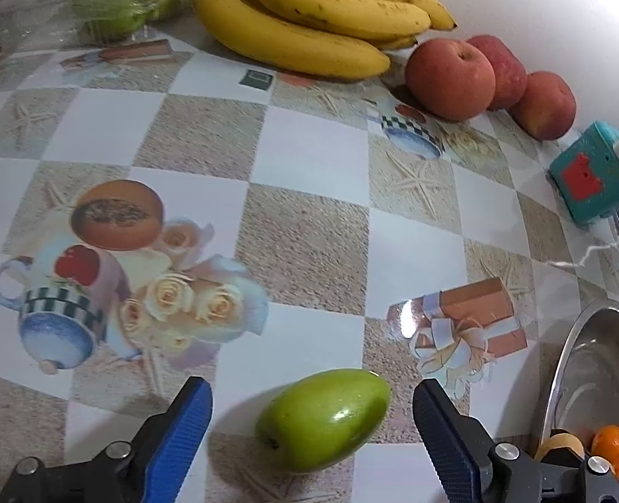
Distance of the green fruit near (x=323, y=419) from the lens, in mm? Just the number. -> 107
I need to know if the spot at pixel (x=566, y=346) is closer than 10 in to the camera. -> Yes
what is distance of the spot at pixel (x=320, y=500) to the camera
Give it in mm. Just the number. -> 123
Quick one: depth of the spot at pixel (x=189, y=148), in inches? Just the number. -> 7.0
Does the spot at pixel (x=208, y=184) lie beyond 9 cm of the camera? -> Yes
